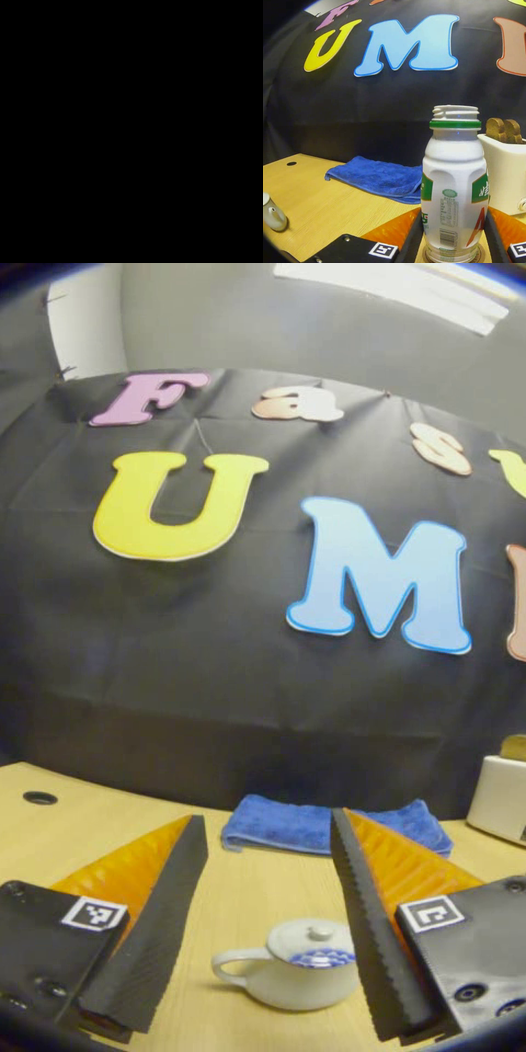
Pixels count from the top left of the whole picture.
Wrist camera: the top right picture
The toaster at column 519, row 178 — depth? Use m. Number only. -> 0.159
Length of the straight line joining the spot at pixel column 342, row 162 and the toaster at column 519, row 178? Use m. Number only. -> 0.608
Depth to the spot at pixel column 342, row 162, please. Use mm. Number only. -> 599
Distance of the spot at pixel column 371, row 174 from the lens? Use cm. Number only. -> 41.3
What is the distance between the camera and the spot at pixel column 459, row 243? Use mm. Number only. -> 81
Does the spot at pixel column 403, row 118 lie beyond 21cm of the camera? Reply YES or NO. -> YES
